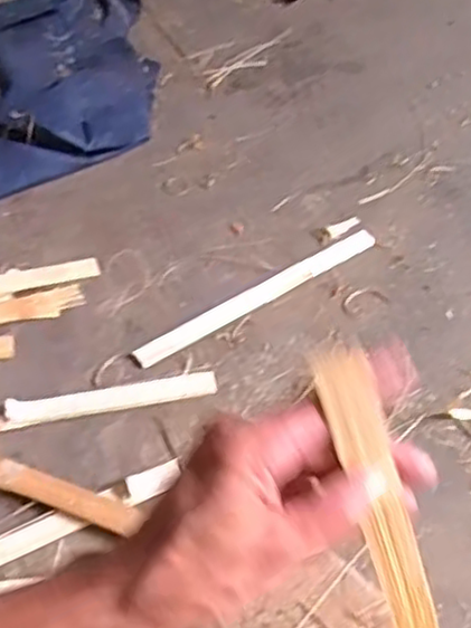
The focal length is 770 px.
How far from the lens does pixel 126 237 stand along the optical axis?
882mm

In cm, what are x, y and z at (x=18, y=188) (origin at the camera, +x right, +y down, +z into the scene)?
(-26.0, -15.3, 95.1)

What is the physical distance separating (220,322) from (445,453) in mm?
268

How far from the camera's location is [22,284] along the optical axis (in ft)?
2.797

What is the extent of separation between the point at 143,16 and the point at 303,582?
91.6cm

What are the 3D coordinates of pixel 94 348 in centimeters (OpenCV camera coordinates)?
(-14.3, 3.4, 80.1)

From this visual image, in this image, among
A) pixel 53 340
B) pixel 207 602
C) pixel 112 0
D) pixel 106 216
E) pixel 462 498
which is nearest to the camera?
pixel 207 602

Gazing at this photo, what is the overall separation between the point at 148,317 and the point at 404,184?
14.48 inches

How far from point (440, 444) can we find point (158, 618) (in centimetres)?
47.0

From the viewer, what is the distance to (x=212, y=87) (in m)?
1.075

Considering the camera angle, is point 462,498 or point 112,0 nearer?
point 462,498

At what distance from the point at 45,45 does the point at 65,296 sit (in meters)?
0.483

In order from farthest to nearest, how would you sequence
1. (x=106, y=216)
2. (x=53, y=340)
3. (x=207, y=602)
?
(x=106, y=216), (x=53, y=340), (x=207, y=602)

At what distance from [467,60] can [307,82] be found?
23.6 centimetres

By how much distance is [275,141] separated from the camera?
0.999 meters

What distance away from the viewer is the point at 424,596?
37.8 centimetres

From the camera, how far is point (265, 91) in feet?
3.488

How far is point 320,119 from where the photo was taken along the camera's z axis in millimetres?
1025

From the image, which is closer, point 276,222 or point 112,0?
point 276,222

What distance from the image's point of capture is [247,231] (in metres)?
0.903

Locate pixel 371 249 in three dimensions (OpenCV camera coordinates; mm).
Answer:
(158, -75, 877)

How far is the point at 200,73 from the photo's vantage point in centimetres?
109.4

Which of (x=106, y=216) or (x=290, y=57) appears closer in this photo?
(x=106, y=216)
